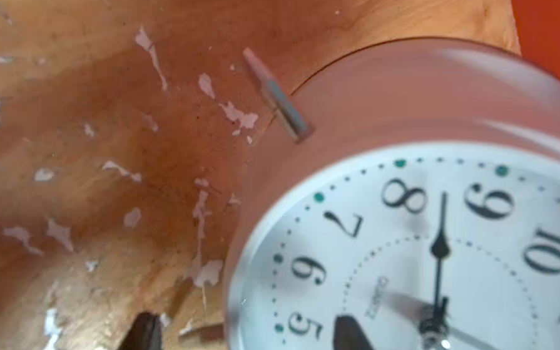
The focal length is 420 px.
* **the spot at pixel (419,228) depth (from camera) (centimetres):** 10
* **the spot at pixel (457,325) z distance from camera (centimetres):** 11
* **the spot at pixel (453,329) depth from viewpoint (centimetres):** 11
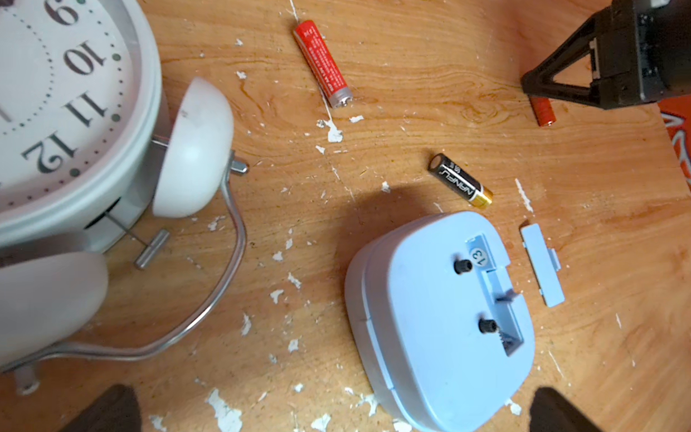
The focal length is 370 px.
* **the spot at pixel (283,179) depth (from camera) (centimetres):** 19
* **the spot at pixel (342,254) z distance from camera (centimetres):** 20
* **the spot at pixel (672,24) depth from viewpoint (centimetres):** 24
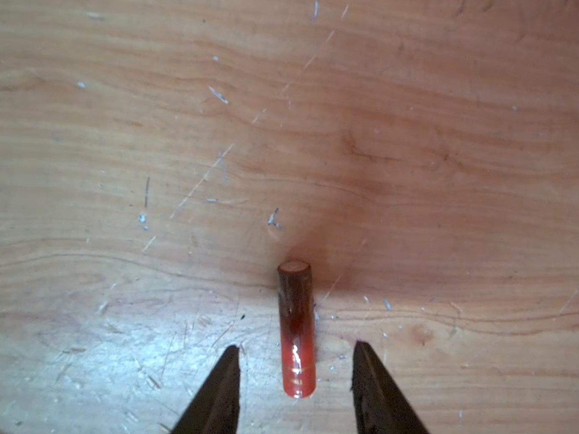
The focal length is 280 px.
* **the spot at pixel (63,239) depth (from camera) (centimetres):** 12
* **the spot at pixel (43,263) z distance from camera (centimetres):** 12
* **the spot at pixel (407,90) depth from viewpoint (centimetres):** 11
